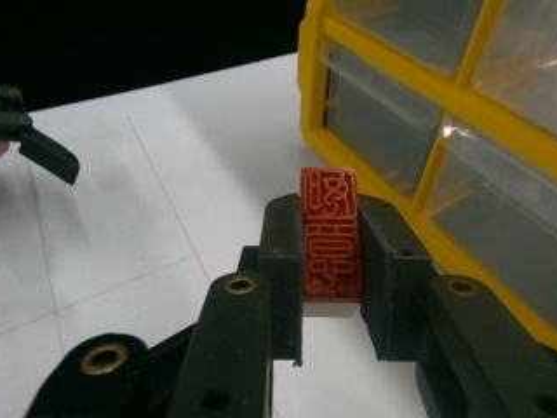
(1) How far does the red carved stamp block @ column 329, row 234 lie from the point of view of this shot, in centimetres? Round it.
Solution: 10 cm
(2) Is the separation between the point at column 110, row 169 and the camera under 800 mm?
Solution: yes
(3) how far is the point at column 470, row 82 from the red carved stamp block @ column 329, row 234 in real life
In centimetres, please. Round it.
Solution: 14 cm
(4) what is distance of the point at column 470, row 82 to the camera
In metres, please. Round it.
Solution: 0.19 m
